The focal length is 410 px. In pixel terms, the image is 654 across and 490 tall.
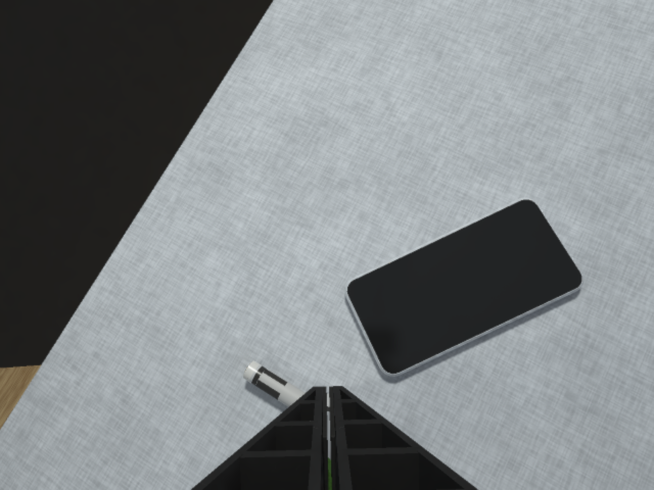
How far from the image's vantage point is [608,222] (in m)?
0.305

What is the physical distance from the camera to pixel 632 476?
268 mm

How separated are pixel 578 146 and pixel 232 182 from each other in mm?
278

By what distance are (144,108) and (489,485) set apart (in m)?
0.703

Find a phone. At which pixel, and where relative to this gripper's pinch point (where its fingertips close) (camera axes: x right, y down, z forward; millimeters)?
(462, 286), offset (98, -28, 154)

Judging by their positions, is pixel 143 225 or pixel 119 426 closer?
pixel 119 426

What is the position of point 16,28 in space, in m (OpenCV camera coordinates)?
(-0.349, -0.245, 0.463)

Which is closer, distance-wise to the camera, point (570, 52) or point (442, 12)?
point (570, 52)

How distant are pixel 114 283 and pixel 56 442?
0.414ft

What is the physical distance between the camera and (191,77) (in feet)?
2.475

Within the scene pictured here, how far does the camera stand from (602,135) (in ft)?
1.051

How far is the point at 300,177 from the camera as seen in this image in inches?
13.42

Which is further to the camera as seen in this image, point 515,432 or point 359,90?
point 359,90

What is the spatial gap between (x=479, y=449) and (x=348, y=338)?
0.379 ft

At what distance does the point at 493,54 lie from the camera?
0.346 m

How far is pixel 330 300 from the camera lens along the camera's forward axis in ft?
1.034

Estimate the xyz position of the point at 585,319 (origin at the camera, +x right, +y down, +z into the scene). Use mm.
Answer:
(183, 53, 292)

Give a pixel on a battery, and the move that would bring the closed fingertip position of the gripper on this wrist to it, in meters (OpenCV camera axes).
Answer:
[272, 384], offset (-0.039, 0.042, 0.148)

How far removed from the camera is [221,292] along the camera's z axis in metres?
0.326
